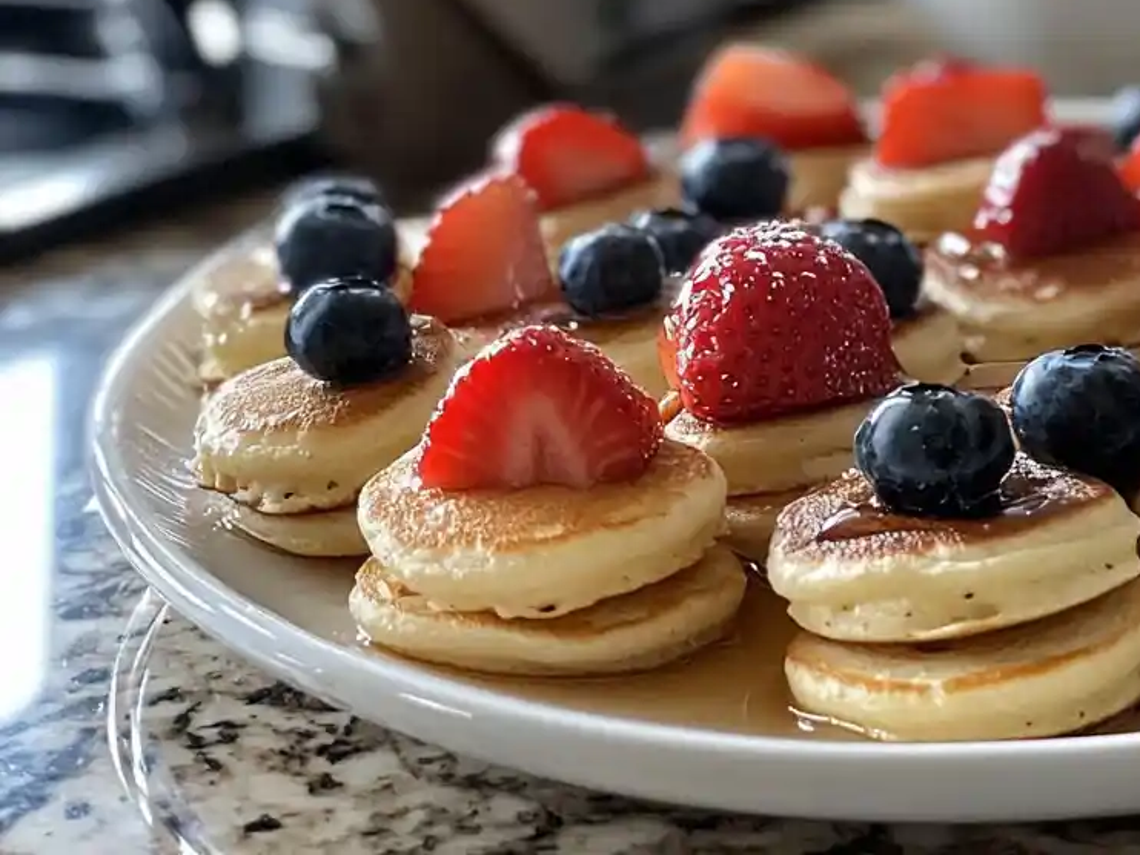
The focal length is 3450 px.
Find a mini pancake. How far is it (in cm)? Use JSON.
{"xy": [569, 634], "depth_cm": 45.9}
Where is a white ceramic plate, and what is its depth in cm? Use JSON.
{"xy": [1019, 782], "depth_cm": 42.0}
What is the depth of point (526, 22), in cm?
68.9
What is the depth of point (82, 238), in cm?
64.9
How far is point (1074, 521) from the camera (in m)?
0.453
